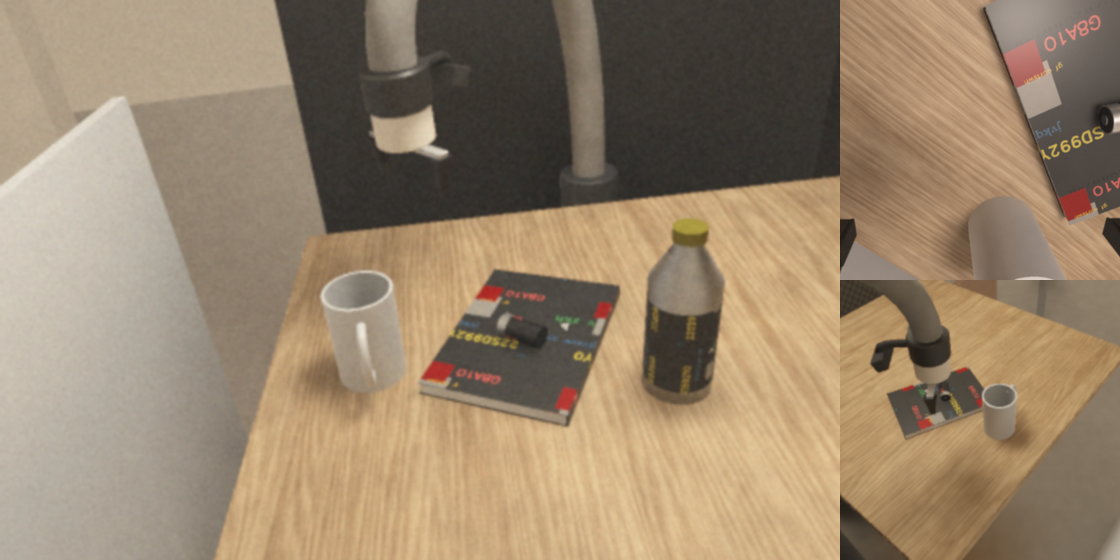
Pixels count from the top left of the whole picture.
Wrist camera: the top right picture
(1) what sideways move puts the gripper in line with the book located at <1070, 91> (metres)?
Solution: Roughly 0.097 metres right for the book located at <1070, 91>.
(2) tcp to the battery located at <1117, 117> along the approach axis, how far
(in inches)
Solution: 4.9 inches more.
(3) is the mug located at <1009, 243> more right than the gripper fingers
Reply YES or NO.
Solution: YES
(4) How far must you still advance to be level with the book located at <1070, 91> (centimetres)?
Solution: Something like 15.1 centimetres.
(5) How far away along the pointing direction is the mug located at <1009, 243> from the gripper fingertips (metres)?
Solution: Looks like 0.090 metres.
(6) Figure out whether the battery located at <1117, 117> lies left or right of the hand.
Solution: Right!
